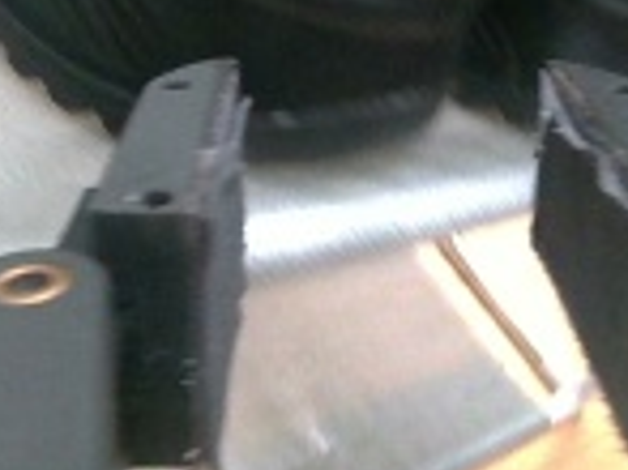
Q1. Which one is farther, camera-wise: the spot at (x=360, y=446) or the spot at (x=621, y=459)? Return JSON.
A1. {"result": "spot at (x=621, y=459)"}

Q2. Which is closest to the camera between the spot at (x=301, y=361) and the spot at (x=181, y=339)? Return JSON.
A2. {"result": "spot at (x=181, y=339)"}

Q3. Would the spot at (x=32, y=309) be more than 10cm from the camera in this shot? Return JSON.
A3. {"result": false}

